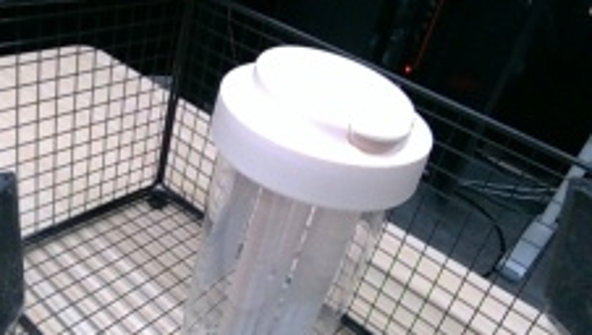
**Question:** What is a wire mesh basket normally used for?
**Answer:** It is used for holding and storing things.

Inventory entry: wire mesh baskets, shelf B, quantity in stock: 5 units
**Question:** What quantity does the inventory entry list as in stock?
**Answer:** 5 units

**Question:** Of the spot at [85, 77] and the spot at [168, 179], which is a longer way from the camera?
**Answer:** The spot at [85, 77].

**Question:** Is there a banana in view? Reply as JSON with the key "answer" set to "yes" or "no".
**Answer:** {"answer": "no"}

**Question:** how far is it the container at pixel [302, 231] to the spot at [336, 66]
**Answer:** Approx. 7.0 centimetres.

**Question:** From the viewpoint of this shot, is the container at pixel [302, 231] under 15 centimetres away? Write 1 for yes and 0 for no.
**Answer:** 0

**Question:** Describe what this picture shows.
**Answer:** A clear container with a white lid stands in a black wire mesh basket, seen up close from above.

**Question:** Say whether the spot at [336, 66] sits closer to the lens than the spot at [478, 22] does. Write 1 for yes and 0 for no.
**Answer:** 1

